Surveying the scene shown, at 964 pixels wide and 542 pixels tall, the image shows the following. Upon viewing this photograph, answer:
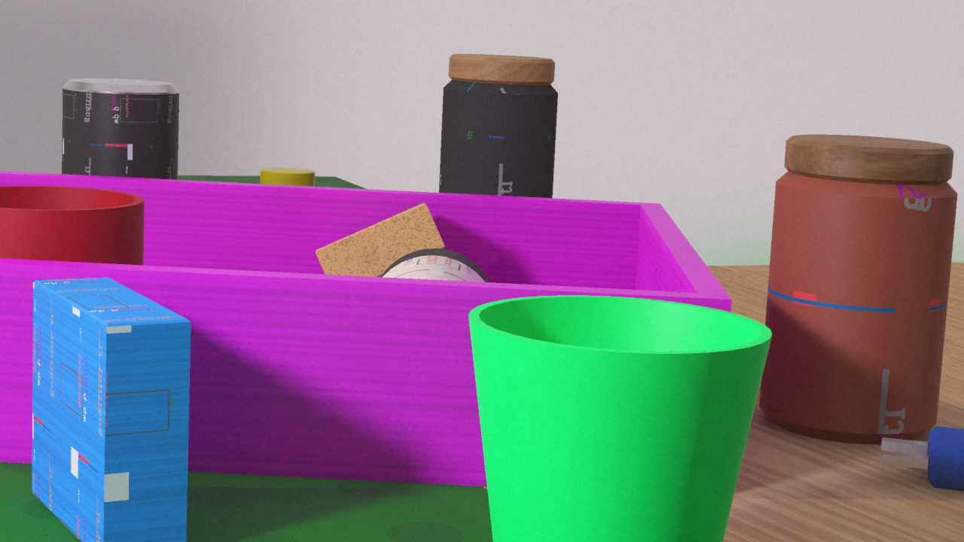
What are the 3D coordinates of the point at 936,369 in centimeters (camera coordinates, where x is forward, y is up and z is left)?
(73.1, -4.2, -19.5)

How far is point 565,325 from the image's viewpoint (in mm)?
541

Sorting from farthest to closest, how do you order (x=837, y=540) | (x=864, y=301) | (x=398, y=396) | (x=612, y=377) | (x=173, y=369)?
(x=864, y=301) → (x=398, y=396) → (x=837, y=540) → (x=173, y=369) → (x=612, y=377)

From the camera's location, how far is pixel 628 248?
911 millimetres

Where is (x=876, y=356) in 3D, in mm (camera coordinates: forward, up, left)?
(713, -36, -165)

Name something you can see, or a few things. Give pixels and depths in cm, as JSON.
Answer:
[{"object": "box", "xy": [381, 244], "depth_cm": 82.2}]

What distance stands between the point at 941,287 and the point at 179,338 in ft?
1.138

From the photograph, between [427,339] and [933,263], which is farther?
[933,263]

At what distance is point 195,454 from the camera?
634mm

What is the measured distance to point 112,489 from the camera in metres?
0.527

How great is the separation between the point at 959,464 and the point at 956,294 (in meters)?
5.167

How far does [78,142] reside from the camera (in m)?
0.964

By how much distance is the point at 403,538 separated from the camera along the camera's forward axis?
0.570m

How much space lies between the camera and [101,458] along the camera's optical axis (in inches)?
20.75

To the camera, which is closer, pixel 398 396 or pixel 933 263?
pixel 398 396

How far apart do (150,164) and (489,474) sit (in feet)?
1.708

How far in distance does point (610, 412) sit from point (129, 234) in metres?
0.289

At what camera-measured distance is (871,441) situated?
2.372ft
